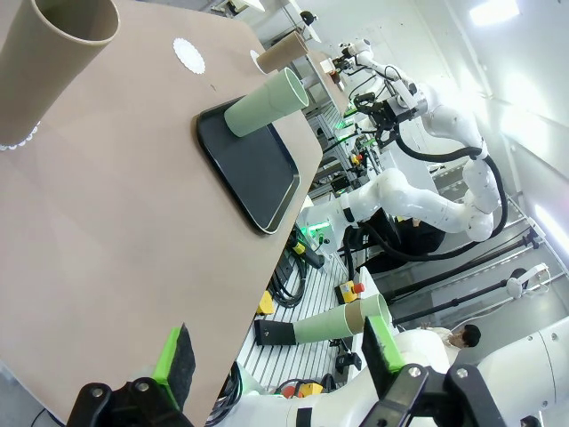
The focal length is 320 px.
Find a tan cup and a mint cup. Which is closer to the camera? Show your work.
Tan cup: at (291, 48), depth: about 92.7 cm
Mint cup: at (281, 97), depth: about 55.6 cm
Compare the depths: 55.6 < 92.7
Closer to the camera: mint cup
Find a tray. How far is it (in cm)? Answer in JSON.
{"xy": [255, 166], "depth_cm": 67.0}
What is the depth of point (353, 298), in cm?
117.3
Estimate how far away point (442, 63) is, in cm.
432.6
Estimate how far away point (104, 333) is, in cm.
26.3
